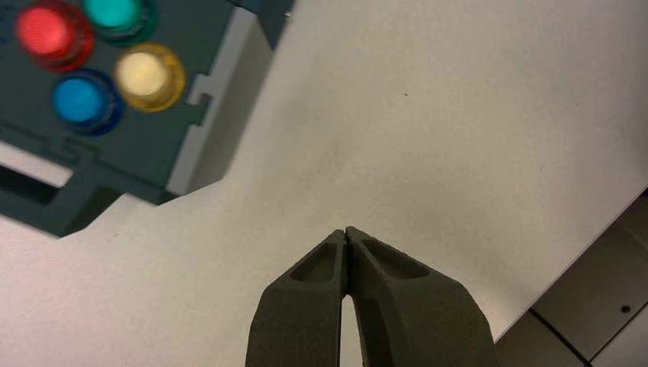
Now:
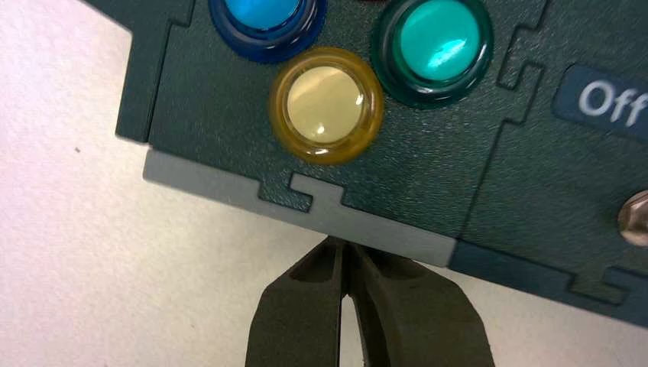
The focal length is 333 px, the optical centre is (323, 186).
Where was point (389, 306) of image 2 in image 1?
on the gripper
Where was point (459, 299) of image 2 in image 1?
on the gripper
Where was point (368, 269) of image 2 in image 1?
on the gripper
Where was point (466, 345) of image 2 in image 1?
on the gripper
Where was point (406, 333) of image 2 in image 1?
on the gripper
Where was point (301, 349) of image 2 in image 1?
on the gripper
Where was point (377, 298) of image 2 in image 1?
on the gripper
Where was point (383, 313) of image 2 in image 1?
on the gripper
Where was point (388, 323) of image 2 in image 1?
on the gripper
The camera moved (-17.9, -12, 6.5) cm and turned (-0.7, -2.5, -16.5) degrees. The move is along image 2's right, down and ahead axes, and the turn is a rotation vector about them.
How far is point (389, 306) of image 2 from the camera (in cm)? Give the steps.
In image 1: it moves with the camera, so can't triangulate
Depth by eye ≈ 7.7 cm
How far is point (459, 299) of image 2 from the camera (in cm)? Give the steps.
In image 1: it moves with the camera, so can't triangulate
Depth by eye ≈ 7.6 cm
